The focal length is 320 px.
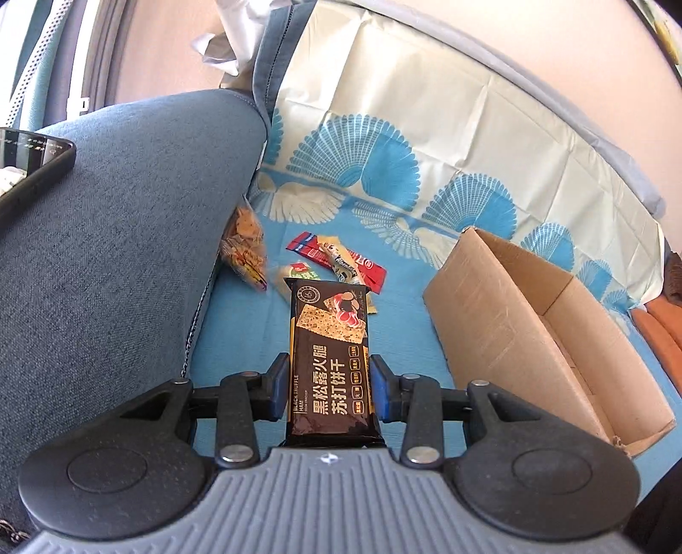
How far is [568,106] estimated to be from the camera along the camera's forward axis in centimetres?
61.7

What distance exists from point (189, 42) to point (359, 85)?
0.460 metres

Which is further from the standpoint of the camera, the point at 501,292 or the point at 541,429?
the point at 501,292

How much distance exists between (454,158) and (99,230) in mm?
657

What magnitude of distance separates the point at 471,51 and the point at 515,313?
0.597 meters

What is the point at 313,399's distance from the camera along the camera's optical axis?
0.132 meters

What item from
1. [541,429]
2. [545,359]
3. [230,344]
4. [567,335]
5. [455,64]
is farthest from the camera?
[455,64]

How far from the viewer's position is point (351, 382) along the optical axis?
0.463 ft

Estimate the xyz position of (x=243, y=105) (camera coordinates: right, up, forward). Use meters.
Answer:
(-0.147, 0.301, 0.455)

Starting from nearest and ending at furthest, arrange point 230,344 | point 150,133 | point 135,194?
point 135,194
point 150,133
point 230,344

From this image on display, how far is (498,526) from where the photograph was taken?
3.7 centimetres

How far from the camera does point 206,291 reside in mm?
276

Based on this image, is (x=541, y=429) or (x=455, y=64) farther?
(x=455, y=64)

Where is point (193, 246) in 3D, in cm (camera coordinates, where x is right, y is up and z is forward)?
(-8.8, 2.5, 18.8)

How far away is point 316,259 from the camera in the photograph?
425mm

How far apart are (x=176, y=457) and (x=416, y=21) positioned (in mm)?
736

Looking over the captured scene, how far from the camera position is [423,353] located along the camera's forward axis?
0.362 meters

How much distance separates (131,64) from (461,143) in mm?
847

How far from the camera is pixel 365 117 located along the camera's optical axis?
0.539m

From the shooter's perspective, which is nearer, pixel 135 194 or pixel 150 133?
pixel 135 194

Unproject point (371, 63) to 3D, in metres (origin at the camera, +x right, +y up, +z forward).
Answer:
(0.075, 0.424, 0.496)

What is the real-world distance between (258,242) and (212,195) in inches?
4.36

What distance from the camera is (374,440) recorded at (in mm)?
124
